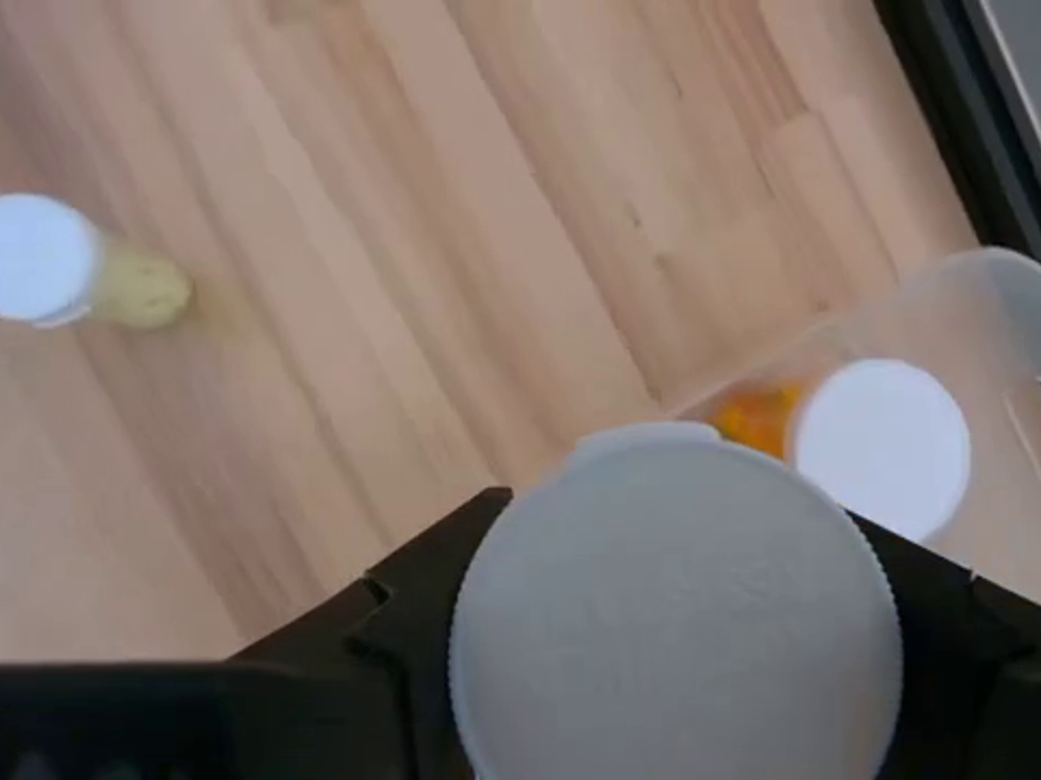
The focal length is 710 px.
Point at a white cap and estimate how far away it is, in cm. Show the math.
Pixel: (24, 241)
Edge pixels: (9, 319), (38, 195)
Apparent span = sqrt((38 - 9)^2 + (319 - 195)^2) = 127 px
Actual span: about 2.7 cm
Depth = focal length * actual span / apparent span = 710 * 2.7 / 127 = 15.1 cm
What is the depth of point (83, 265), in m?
0.150
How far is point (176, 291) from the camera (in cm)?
20.1
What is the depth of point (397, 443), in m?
0.221
